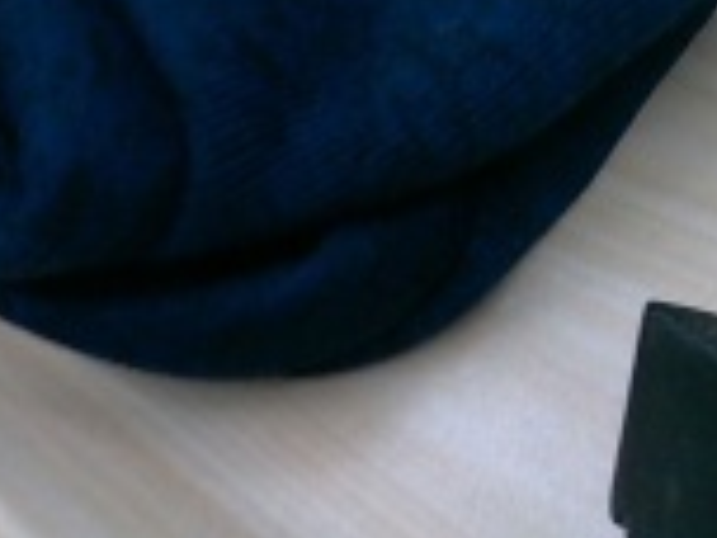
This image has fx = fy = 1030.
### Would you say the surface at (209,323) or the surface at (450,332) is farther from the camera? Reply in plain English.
Comparing how far the surface at (209,323) and the surface at (450,332) are from the camera, the farther is the surface at (450,332).

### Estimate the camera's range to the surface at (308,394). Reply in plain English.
From where the picture was taken, the surface at (308,394) is about 0.18 metres away.

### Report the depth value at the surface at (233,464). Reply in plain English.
The distance between the lens and the surface at (233,464) is 0.17 metres.

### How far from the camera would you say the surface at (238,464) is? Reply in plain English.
The estimated depth of the surface at (238,464) from the camera is 0.17 metres.

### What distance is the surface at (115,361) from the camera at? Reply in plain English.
In camera coordinates, the surface at (115,361) has a depth of 0.16 metres.

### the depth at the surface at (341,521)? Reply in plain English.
The distance from the camera to the surface at (341,521) is 0.16 metres.

